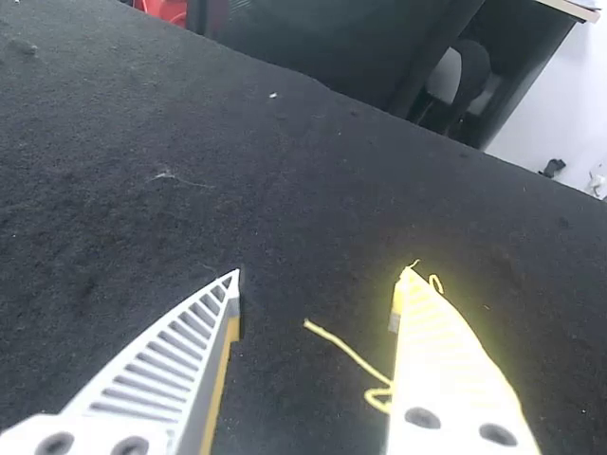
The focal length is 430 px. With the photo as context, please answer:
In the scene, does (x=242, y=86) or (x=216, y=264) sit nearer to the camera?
(x=216, y=264)

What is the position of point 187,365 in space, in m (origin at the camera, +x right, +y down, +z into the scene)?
(-0.022, 0.031, 0.093)

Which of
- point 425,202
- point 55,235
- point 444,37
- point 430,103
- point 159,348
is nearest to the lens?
point 159,348

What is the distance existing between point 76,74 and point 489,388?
356mm

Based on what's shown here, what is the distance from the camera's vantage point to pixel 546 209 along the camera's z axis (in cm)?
38.1

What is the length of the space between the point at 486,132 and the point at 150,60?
5.870ft

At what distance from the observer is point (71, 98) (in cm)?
31.5

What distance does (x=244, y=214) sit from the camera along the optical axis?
27.9cm

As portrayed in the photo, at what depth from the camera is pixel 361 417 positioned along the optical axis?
20.9 centimetres

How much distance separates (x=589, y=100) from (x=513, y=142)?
31.0 centimetres

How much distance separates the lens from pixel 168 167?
0.953ft

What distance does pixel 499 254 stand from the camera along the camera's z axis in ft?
1.053

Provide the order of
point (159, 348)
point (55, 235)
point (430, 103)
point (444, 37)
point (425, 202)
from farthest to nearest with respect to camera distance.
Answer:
point (430, 103) > point (444, 37) > point (425, 202) > point (55, 235) > point (159, 348)

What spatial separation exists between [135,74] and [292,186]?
166mm

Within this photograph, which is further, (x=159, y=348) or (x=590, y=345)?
(x=590, y=345)

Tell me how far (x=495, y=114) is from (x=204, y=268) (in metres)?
1.860

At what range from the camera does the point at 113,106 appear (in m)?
0.320

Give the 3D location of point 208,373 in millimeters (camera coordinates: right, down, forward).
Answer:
(-18, 33, 95)

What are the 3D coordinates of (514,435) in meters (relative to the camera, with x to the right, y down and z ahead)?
(0.037, 0.036, 0.073)

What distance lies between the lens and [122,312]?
0.213 metres

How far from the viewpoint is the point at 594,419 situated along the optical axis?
241 millimetres

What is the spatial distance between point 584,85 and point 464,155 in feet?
5.333

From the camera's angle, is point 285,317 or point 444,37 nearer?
point 285,317
